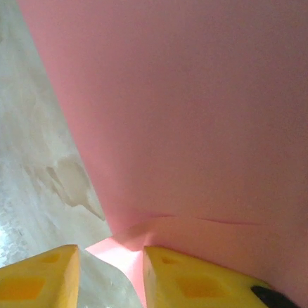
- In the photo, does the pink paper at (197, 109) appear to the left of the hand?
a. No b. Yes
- a. No
